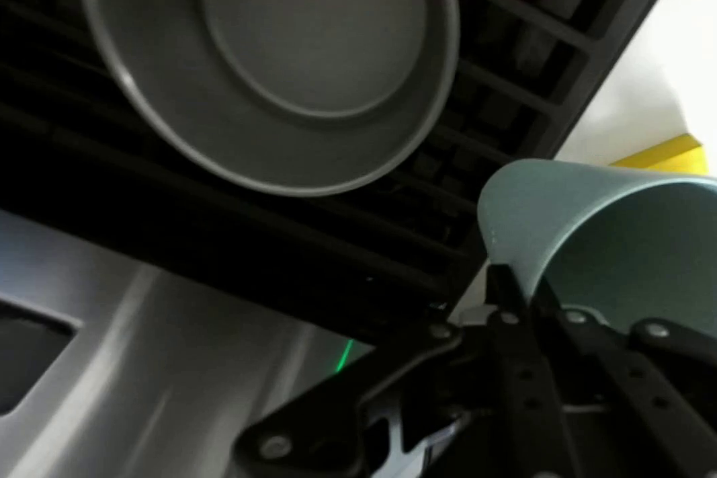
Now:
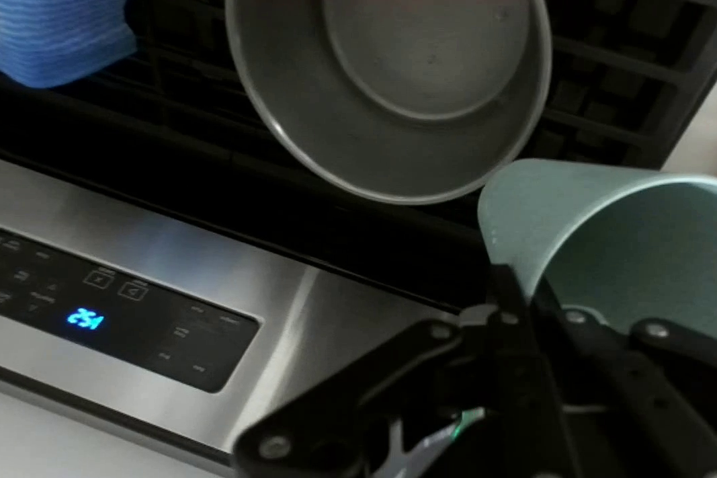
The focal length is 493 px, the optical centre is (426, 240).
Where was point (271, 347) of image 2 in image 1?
[87, 358]
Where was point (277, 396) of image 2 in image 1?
[89, 418]
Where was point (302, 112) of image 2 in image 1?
[166, 78]
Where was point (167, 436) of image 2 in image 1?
out of view
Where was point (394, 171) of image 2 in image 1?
[270, 161]
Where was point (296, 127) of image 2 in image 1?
[156, 93]
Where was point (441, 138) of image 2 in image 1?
[324, 135]
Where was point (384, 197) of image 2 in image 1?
[258, 186]
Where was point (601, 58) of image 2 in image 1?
[487, 79]
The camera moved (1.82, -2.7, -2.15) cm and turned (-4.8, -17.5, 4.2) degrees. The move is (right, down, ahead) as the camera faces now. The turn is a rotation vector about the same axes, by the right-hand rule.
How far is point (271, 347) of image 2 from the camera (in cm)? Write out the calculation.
In image 1: (87, 358)
Lens distortion: small
Corrected for the turn = (87, 358) rotated by (4.8, 17.5, -4.2) degrees = (285, 318)
Parallax in y = 318 - 347 = -29 px
Pixels from centre = 318 - 240 = 78 px
Depth = (focal length × move down - pixels from centre × move ahead) / parallax = (493 × (-2.7) - 78 × (-2.15)) / (-29) = (-1331.1 - (-167.7)) / (-29) = -1163.4 / (-29) = 40.1 cm
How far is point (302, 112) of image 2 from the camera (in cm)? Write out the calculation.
In image 1: (166, 78)
Lens distortion: small
Corrected for the turn = (166, 78) rotated by (4.8, 17.5, -4.2) degrees = (321, 64)
Parallax in y = 64 - 112 = -48 px
Pixels from centre = 64 - 240 = -176 px
Depth = (focal length × move down - pixels from centre × move ahead) / parallax = (493 × (-2.7) - (-176) × (-2.15)) / (-48) = (-1331.1 - 378.4) / (-48) = -1709.5 / (-48) = 35.6 cm
